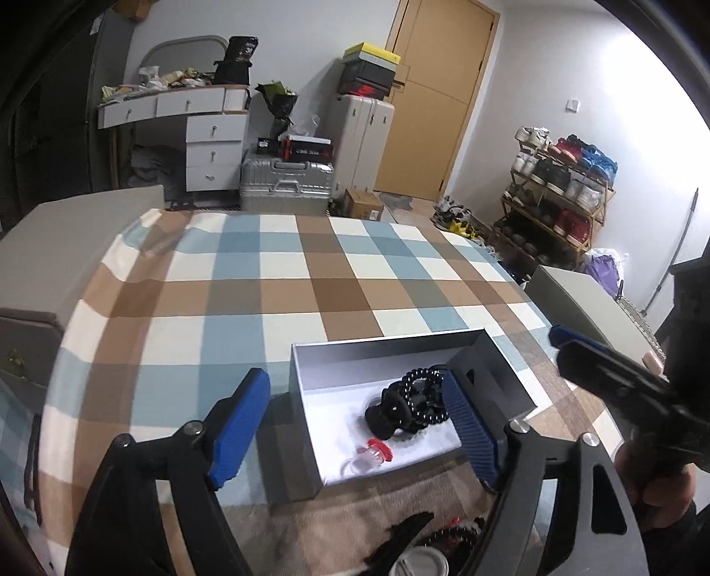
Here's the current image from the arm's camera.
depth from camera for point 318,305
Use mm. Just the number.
312
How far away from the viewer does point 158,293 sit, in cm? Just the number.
26.0
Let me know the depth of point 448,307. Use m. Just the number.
0.369
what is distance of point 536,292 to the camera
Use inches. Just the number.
19.5
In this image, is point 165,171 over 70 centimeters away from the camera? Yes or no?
Yes.
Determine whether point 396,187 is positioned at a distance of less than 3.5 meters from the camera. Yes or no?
Yes.
